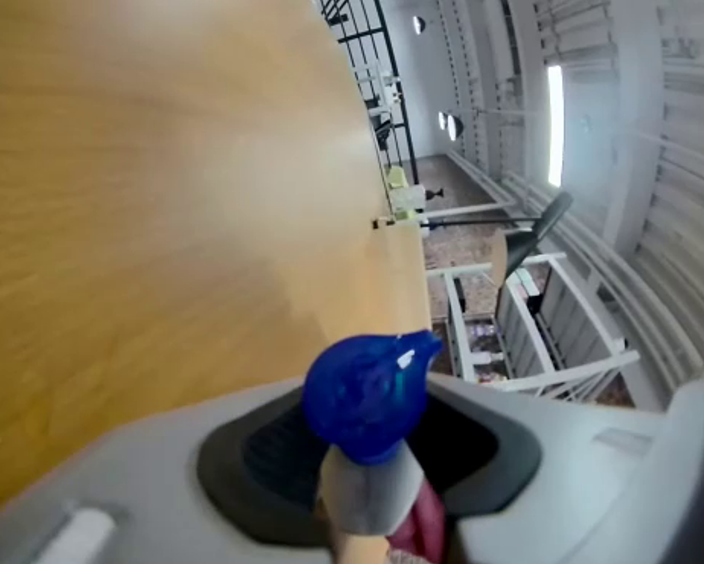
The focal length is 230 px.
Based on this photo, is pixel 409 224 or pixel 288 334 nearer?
pixel 288 334

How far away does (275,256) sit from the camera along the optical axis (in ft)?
0.40

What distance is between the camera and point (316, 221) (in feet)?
0.57

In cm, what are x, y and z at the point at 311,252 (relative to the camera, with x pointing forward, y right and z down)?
(16.4, -2.9, -2.1)

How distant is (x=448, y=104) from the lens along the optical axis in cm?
381.1

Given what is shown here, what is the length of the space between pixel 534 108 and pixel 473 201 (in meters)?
1.71

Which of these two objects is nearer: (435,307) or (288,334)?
(288,334)

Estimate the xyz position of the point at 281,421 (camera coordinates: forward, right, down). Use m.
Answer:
(0.070, -0.024, 0.047)

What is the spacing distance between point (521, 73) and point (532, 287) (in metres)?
2.90

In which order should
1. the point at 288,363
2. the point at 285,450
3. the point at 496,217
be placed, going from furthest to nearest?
the point at 496,217
the point at 288,363
the point at 285,450

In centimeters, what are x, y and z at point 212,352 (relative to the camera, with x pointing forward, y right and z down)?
(7.8, -5.2, 2.7)

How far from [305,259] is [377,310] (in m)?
0.22

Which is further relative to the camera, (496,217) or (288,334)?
(496,217)

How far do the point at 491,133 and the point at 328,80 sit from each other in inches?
185.86

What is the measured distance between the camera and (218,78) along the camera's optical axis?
0.07 meters

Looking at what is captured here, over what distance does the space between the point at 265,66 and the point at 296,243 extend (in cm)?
12.0

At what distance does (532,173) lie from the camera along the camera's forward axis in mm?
2490

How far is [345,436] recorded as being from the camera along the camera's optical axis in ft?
0.24

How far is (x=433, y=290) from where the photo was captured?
224.7 centimetres

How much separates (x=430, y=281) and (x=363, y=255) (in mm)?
2214

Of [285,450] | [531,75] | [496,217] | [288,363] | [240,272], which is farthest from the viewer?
[496,217]

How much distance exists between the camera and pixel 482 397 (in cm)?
6.9

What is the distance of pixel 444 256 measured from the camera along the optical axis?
2613mm
